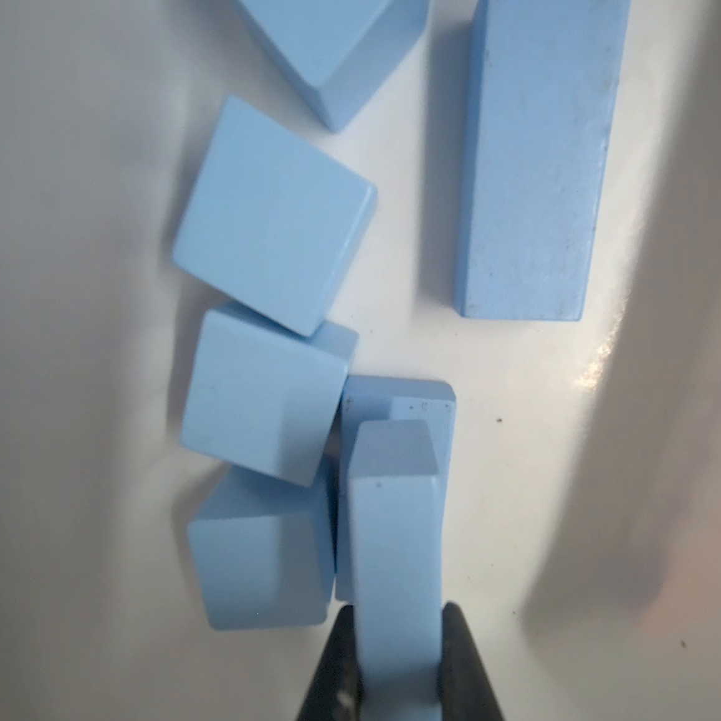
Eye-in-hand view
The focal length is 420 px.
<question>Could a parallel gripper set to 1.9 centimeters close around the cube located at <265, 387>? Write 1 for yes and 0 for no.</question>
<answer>0</answer>
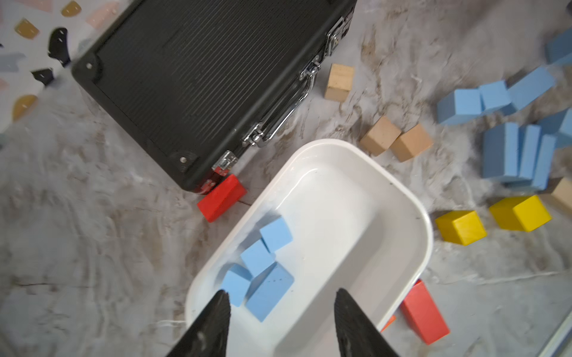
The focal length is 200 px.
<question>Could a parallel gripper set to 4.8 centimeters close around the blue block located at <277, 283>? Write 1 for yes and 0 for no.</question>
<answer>1</answer>
